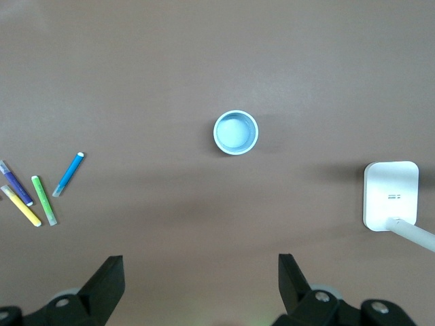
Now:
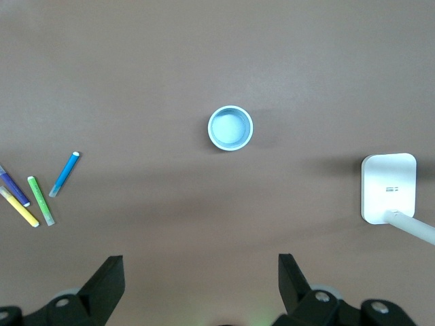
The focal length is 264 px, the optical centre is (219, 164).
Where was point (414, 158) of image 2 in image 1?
[416, 166]
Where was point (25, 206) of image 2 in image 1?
[28, 206]
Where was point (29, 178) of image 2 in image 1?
[33, 177]
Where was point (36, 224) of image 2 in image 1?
[38, 224]
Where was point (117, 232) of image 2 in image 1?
[119, 233]
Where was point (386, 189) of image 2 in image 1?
[388, 197]
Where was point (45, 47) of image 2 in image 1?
[53, 48]
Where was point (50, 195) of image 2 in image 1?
[54, 195]
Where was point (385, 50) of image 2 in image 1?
[389, 59]
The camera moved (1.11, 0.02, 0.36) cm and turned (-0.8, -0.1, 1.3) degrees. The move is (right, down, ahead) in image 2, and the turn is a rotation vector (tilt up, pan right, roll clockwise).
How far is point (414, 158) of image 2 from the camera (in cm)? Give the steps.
In image 1: (416, 166)
Lens distortion: small
Corrected for the turn = (416, 166) rotated by (0.8, 0.1, -1.3) degrees = (417, 158)
Parallax in x = 417 - 414 = 3 px, too small to triangulate
Estimated depth ≈ 60.0 cm
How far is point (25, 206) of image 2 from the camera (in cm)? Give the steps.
In image 1: (28, 206)
Lens distortion: small
Corrected for the turn = (28, 206) rotated by (0.8, 0.1, -1.3) degrees = (30, 206)
Parallax in x = 30 - 25 = 5 px, too small to triangulate
Estimated depth ≈ 66.5 cm
